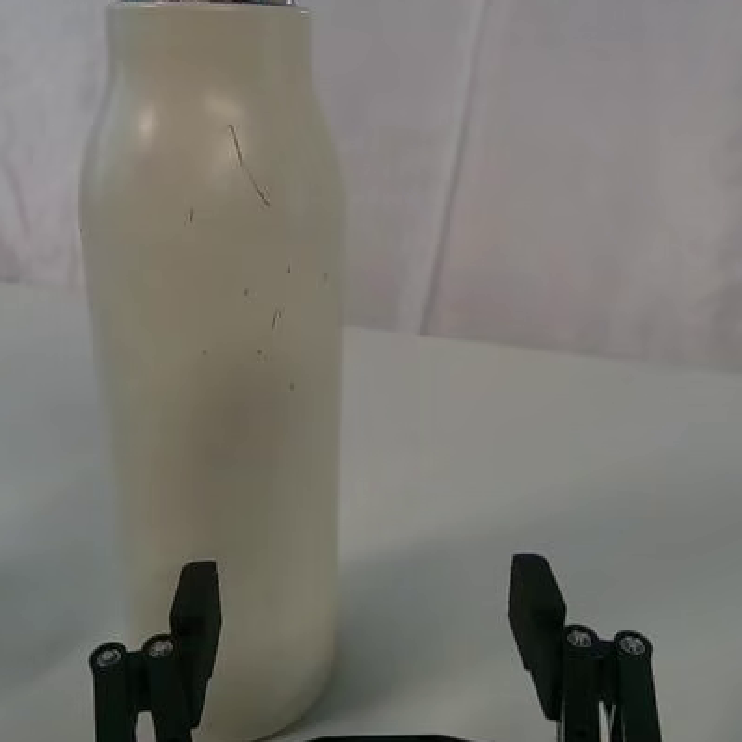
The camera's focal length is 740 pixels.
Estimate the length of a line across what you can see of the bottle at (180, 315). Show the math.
Real size ≈ 6.0 cm
Edge pixels: (92, 315), (341, 315)
Size in the image = 341 − 92 = 249 px
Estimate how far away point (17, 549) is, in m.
0.30
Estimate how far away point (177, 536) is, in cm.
18.6
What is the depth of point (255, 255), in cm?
16.1
